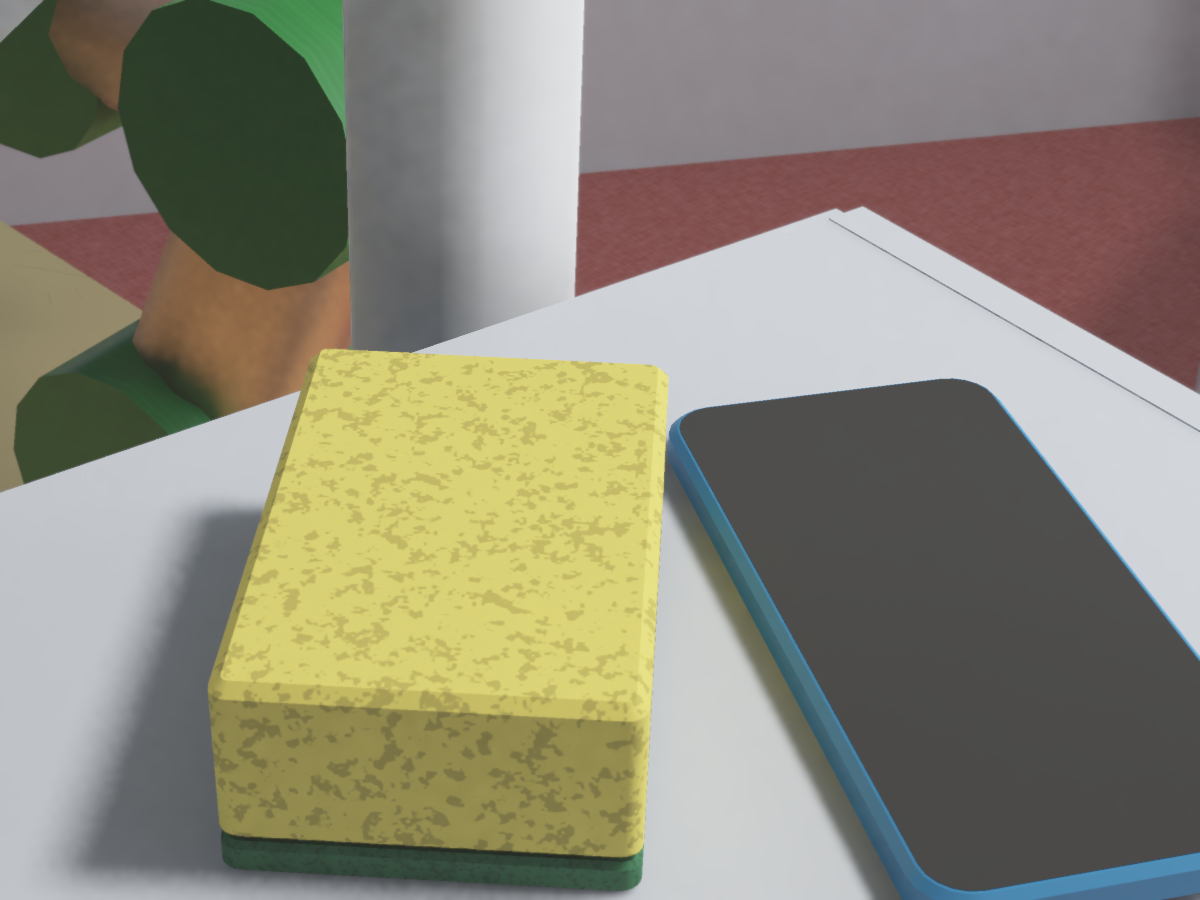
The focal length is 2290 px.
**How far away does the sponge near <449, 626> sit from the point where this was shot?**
Approximately 34.6 cm.

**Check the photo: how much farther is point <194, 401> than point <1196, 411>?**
Approximately 33.8 cm.

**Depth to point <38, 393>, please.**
Approximately 83.0 cm.

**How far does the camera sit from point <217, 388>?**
Approximately 80.3 cm.

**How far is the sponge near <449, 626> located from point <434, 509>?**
Approximately 3.1 cm.

